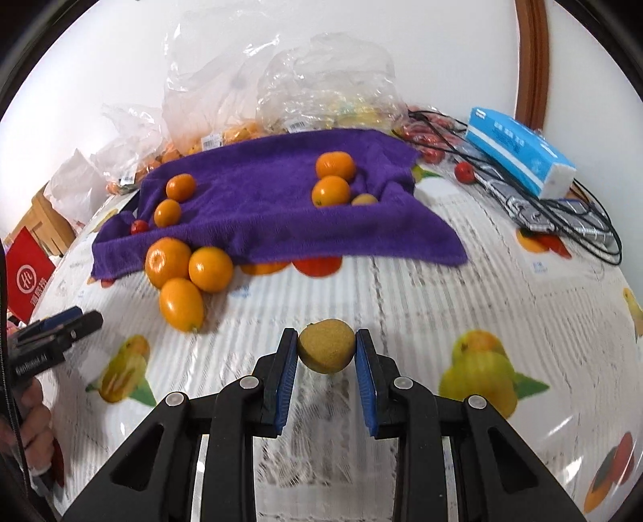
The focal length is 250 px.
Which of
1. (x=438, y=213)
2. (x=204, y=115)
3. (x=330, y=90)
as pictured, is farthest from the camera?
(x=204, y=115)

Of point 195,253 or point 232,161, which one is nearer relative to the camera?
point 195,253

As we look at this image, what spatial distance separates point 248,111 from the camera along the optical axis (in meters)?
0.332

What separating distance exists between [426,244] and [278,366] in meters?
0.137

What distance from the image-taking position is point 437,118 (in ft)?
1.011

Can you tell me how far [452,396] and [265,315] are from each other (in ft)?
0.411

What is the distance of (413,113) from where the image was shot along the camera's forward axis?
1.048 feet

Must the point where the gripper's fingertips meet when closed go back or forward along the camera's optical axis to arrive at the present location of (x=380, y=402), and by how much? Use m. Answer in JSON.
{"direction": "back", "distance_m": 0.058}

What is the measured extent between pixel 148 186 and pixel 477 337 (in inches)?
16.41

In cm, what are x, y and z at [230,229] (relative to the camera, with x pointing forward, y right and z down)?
(17.1, -7.0, -3.3)

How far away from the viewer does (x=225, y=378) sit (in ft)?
0.427

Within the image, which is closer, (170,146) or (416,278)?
(416,278)

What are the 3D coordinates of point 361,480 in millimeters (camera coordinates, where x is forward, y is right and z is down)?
(85, 17, 97)

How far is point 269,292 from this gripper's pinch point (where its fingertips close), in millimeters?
64

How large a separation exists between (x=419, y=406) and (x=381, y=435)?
0.051 ft

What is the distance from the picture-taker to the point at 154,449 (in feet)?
0.150

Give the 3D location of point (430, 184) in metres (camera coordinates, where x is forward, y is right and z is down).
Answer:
(0.243, 0.114, -0.097)

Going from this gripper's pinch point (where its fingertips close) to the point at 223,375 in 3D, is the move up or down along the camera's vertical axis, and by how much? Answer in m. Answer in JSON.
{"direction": "down", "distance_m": 0.025}

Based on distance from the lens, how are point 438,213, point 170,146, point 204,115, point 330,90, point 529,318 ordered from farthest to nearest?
point 170,146 > point 204,115 > point 330,90 > point 438,213 > point 529,318

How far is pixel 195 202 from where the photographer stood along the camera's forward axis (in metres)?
0.266

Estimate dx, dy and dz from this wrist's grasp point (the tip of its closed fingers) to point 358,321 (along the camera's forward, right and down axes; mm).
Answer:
(20, 19, -7)

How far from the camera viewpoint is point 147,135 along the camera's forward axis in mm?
275

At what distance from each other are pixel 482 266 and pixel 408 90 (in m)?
0.424

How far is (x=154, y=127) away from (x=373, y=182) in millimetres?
343

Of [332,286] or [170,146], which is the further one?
[170,146]

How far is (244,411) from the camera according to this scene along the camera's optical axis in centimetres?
6.5

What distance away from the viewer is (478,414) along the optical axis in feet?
0.187
